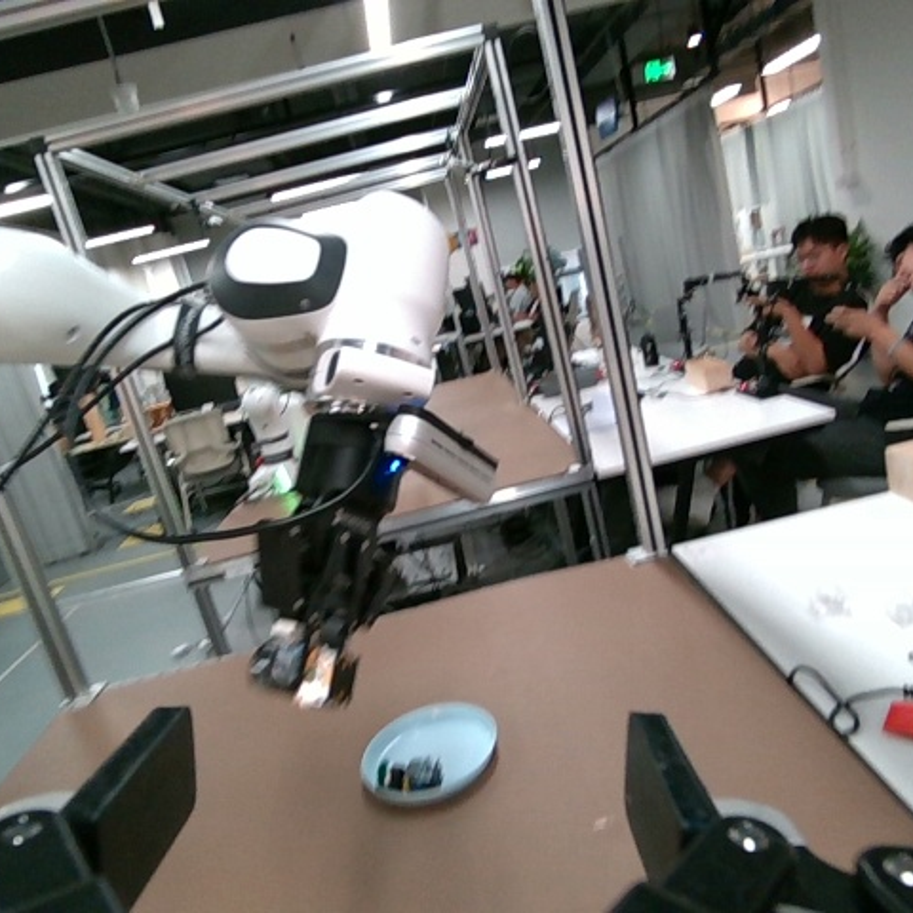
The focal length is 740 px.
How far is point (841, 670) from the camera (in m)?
0.960
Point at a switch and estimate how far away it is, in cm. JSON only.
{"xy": [310, 666], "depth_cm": 51.2}
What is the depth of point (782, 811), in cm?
76.2
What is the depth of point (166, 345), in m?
0.635
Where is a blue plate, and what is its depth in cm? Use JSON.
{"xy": [453, 737], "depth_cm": 99.7}
